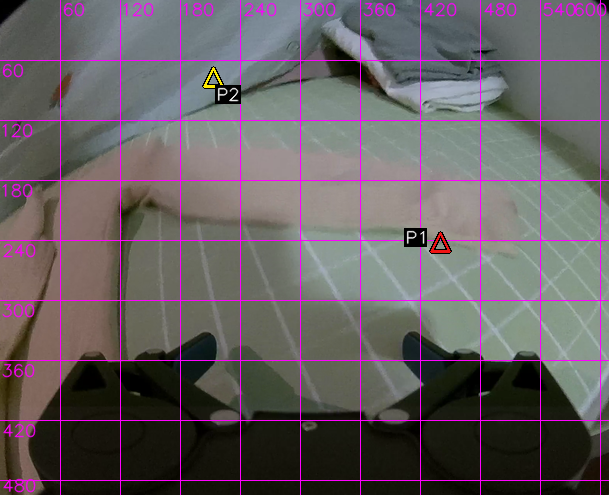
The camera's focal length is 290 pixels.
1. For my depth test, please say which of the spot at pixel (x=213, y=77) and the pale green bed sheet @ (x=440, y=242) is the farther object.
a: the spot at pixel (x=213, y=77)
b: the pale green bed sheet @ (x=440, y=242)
a
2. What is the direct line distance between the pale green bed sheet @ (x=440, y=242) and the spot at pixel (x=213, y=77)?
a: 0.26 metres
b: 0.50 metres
b
